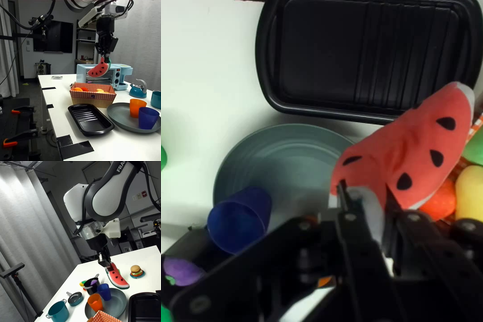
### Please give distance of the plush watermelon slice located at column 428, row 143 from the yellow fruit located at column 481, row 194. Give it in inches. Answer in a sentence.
The direct distance between the plush watermelon slice located at column 428, row 143 and the yellow fruit located at column 481, row 194 works out to 9.1 inches.

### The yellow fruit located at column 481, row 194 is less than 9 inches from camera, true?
no

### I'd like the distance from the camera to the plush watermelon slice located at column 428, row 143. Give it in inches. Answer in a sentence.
The camera is separated from the plush watermelon slice located at column 428, row 143 by 7.0 inches.

